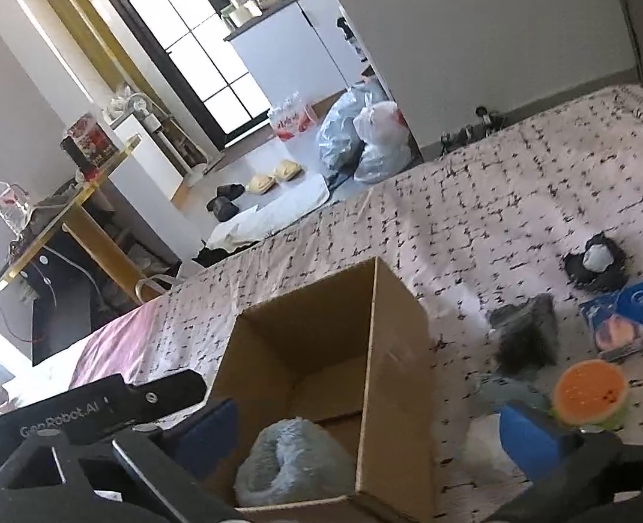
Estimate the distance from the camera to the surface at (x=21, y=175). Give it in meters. 1.60m
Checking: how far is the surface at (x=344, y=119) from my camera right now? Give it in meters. 1.73m
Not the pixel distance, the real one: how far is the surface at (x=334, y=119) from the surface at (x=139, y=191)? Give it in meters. 0.90m
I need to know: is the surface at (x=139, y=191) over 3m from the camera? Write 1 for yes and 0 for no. 0
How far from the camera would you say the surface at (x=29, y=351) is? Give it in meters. 1.48m
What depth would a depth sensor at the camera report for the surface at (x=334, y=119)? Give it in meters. 1.75m
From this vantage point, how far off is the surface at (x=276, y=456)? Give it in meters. 0.29m
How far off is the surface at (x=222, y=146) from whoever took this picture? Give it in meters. 3.43m
